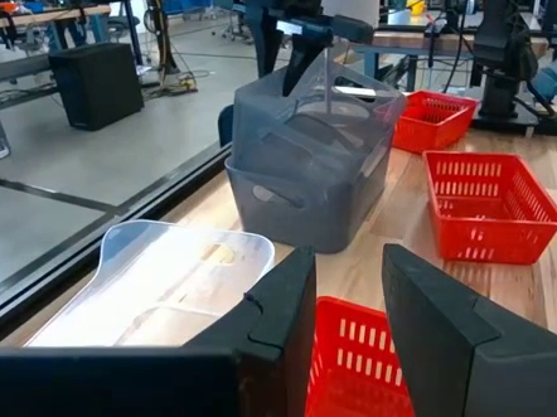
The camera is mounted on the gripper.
Looking at the wrist camera feed, what's the up/down separation between the tall white cylinder @ 352,0 and the gripper's pointing line in centimeters? A rough figure will do.
Up: 10 centimeters
In this picture, how far from the camera is the red basket @ 508,207 in centimeters? A rough figure will do.
About 47 centimeters
how far do the fingers have to go forward to get to the tall white cylinder @ 352,0
Answer in centimeters. A rough figure will do.
About 38 centimeters
Left or right of the claw is the red basket @ 508,207?
Right
